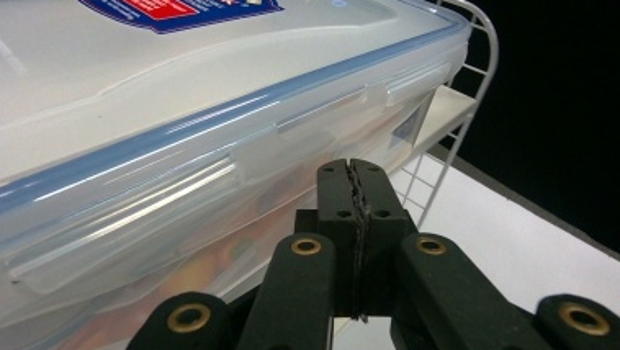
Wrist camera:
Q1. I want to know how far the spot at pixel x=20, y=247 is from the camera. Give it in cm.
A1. 6.5 centimetres from the camera.

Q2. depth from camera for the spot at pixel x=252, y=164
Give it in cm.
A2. 9.7 centimetres.

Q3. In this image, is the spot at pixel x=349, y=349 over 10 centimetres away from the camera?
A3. Yes.

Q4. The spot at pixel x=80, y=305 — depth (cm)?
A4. The camera is 8.1 centimetres from the spot at pixel x=80, y=305.

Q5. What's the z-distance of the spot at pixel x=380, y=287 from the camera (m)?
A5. Roughly 0.086 metres from the viewpoint.

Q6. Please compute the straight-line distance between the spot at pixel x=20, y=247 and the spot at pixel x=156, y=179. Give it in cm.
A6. I get 2.7 centimetres.

